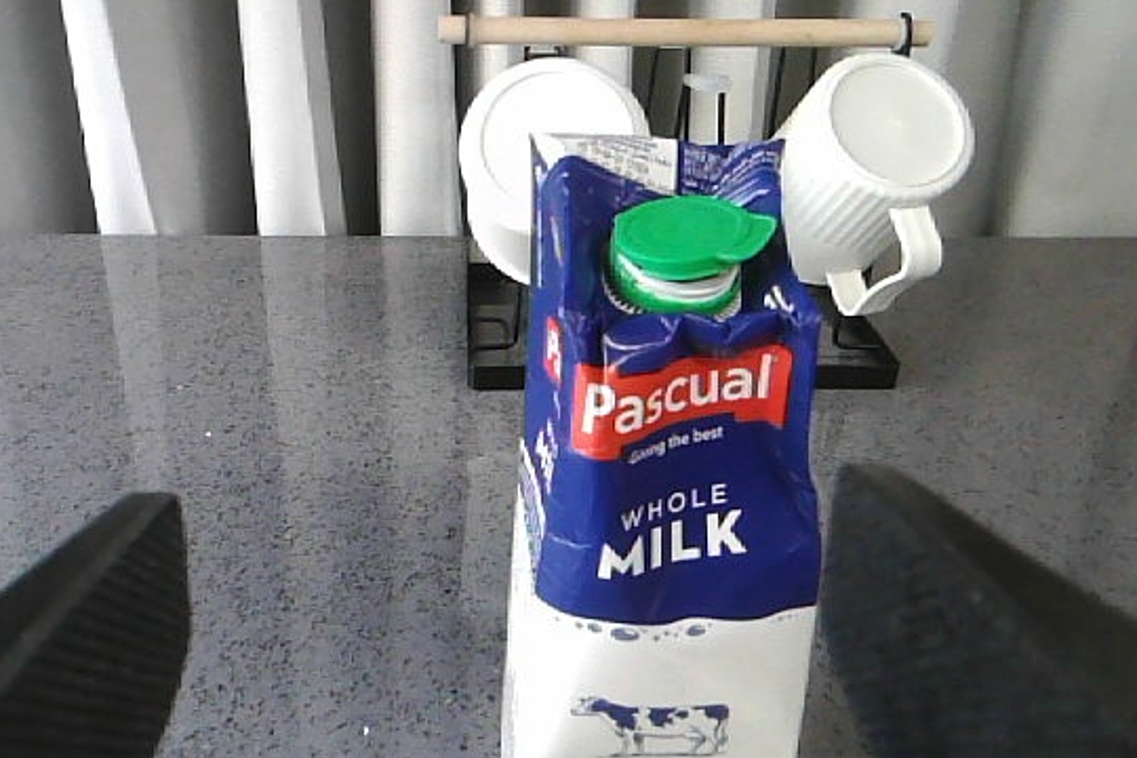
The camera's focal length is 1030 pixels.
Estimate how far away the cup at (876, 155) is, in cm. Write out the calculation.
Actual size ≈ 11.6 cm
Edge pixels: (869, 53), (887, 305)
Size in pixels = √((887 − 869)² + (305 − 53)²) = 253 px
Depth = focal length × actual size ÷ size in pixels = 1030 × 11.6 ÷ 253 = 47.2 cm
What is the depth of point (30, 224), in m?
0.71
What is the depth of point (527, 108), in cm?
46.1
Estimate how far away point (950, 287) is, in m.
0.66
